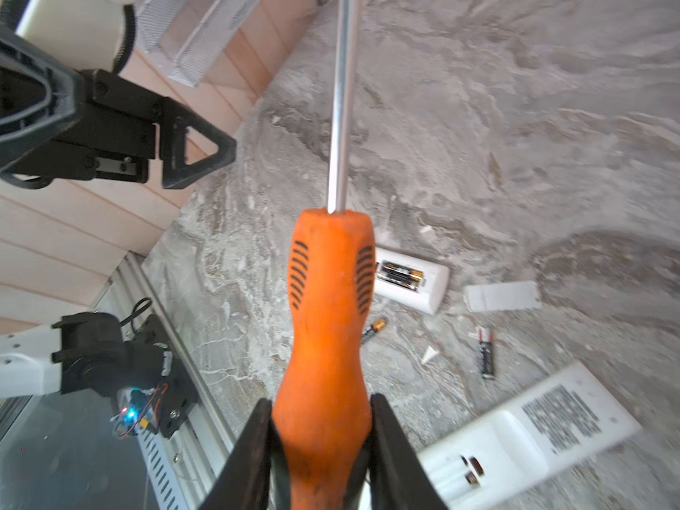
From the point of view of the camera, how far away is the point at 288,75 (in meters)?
0.596

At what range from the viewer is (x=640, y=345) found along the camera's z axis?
0.242 metres

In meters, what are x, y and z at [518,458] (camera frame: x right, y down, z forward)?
(0.134, 0.144, 0.230)

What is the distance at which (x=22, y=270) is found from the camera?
0.501 m

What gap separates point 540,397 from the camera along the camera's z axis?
0.239 meters

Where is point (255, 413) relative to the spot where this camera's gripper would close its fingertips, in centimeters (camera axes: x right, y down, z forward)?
(-1.6, -0.6, -1.2)

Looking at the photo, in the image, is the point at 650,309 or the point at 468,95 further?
the point at 468,95

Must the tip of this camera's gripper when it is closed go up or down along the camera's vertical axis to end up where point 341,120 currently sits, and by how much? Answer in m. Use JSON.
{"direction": "up", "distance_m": 0.079}

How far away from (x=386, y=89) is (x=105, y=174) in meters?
0.408

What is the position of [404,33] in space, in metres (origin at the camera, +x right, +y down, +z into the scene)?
(0.106, -0.351, 0.487)

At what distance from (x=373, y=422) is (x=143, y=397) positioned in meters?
0.481

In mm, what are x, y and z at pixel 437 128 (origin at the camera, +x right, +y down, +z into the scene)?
(127, -158, 391)

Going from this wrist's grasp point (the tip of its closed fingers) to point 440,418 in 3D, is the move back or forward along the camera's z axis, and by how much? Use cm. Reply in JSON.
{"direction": "forward", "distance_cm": 18.0}

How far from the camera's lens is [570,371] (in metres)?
0.240

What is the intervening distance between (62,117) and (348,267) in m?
0.133

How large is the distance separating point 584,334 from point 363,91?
1.386 feet

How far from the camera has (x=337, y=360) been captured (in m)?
0.067

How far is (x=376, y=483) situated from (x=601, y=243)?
0.996 ft

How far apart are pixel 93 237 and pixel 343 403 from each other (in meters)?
0.726

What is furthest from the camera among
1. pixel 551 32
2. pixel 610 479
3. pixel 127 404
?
pixel 127 404

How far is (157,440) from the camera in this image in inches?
15.41

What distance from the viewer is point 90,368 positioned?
1.022 feet

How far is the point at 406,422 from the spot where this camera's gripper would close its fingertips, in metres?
0.226

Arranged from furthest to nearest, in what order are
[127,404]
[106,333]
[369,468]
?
1. [127,404]
2. [106,333]
3. [369,468]

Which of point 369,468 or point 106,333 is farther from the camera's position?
point 106,333

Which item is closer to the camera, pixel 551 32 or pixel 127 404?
pixel 551 32

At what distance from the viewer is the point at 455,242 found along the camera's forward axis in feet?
1.070
